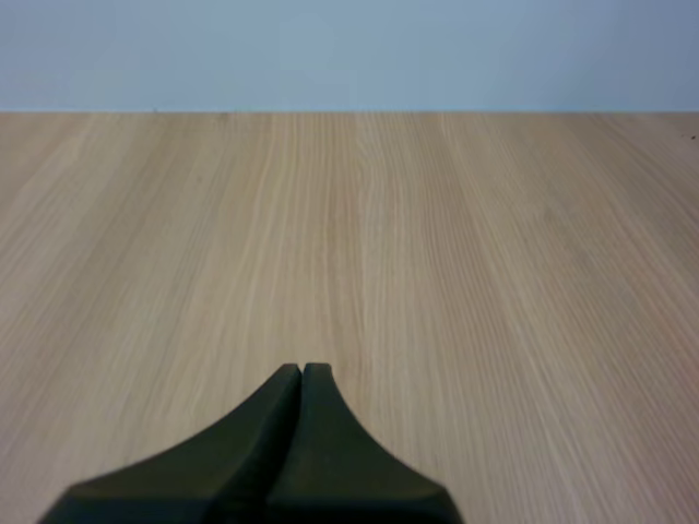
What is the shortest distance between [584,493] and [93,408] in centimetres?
23.2

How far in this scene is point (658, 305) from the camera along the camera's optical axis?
10.14 inches

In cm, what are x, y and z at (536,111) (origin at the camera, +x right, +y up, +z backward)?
(19.0, 15.9, -43.3)

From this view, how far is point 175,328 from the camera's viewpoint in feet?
0.791

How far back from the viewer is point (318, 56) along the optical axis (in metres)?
0.391

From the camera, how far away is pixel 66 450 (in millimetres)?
192

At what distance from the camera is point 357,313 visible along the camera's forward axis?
25.0cm

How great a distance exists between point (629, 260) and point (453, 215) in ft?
0.398

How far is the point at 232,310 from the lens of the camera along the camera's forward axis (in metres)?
0.251

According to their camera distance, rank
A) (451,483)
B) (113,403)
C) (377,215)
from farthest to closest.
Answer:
(377,215)
(113,403)
(451,483)

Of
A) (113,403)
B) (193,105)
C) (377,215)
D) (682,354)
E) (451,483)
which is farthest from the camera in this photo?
(193,105)

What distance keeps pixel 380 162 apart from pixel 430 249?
11.3 centimetres

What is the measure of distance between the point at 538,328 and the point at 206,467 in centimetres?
22.6

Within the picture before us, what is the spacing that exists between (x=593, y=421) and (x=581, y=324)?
0.201ft

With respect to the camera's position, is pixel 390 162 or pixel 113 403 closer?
pixel 113 403

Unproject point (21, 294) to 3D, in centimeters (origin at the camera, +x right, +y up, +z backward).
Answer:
(-20.3, -1.7, -25.7)

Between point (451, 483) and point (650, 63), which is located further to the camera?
point (650, 63)

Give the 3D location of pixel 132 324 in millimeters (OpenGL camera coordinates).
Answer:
(-126, -34, -242)

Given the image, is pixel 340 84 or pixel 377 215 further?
pixel 340 84

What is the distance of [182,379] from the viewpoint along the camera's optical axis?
21.8 centimetres

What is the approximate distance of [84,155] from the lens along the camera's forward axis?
1.208 ft

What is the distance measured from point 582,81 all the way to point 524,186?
0.161 meters

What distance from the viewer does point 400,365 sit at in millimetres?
226
